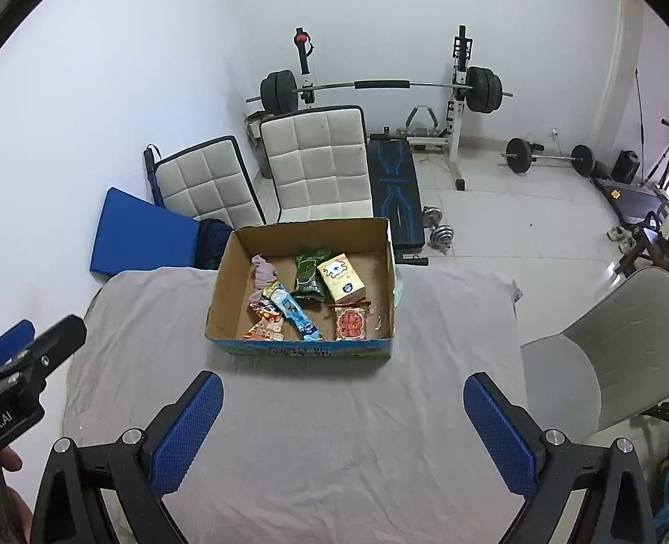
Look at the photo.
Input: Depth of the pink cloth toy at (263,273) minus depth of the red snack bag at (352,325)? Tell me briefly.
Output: Estimated 7.8 cm.
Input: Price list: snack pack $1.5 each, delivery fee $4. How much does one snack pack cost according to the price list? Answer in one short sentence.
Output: One snack pack costs $1.5.
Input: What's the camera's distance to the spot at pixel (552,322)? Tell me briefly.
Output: 112.3 cm from the camera.
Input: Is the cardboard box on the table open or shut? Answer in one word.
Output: Open
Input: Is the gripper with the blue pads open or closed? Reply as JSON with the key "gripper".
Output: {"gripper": "open"}
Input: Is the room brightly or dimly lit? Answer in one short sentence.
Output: The room is brightly lit.
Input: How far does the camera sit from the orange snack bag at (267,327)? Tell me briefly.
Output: The camera is 52.6 cm from the orange snack bag at (267,327).
